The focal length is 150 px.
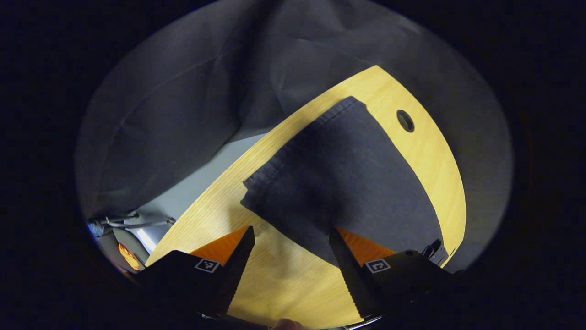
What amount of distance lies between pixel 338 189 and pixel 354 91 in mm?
201

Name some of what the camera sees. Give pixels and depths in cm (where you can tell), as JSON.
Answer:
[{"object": "table", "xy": [284, 279]}, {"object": "jeans", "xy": [348, 183], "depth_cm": 18.4}]

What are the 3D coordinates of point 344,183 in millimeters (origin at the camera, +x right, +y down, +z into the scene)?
(69, 22, 184)

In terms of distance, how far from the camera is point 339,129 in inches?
7.59

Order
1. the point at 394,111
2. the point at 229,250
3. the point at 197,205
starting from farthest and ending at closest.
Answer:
the point at 394,111, the point at 197,205, the point at 229,250

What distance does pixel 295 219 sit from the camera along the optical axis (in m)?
0.170

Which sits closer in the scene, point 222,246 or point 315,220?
point 222,246

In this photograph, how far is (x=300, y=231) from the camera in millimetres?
169

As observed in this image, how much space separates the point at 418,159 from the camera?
8.72 inches

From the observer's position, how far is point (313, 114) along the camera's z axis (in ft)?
0.638

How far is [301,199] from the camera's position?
0.173m

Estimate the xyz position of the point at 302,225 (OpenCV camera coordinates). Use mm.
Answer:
(12, 81, 170)

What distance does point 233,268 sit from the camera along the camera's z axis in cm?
7.1

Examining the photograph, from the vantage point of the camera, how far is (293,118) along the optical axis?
190 millimetres

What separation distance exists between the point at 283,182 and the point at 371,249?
0.125 m

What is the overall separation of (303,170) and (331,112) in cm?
10.5

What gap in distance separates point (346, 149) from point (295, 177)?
8.2 centimetres

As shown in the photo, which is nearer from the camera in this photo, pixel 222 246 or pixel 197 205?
pixel 222 246
